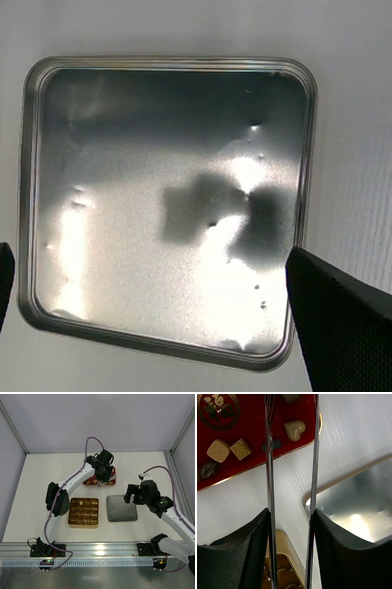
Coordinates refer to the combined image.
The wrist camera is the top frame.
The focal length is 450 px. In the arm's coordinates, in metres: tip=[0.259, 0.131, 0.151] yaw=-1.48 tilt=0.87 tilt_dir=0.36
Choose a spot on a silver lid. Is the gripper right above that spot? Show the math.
Silver lid: pixel (166, 202)
Going straight down, the gripper lands at: (219, 221)
Gap right in the picture ~ -0.034 m
Gap up in the picture ~ 0.011 m
Picture right, in the arm's axes = (cos(yaw), sin(yaw)) = (cos(-1.48), sin(-1.48)) = (0.091, -0.996)
Picture up, in the arm's axes = (-sin(yaw), cos(yaw)) = (0.996, 0.091)
Move = gap right * picture right + gap up * picture up = -0.034 * (0.091, -0.996) + 0.011 * (0.996, 0.091) = (0.008, 0.035) m
New position = tip + move = (0.259, 0.131) + (0.008, 0.035) = (0.267, 0.166) m
Distance to move = sqrt(0.008**2 + 0.035**2) = 0.036 m
Lined up (within 0.02 m)? 0.036 >= 0.02, so no
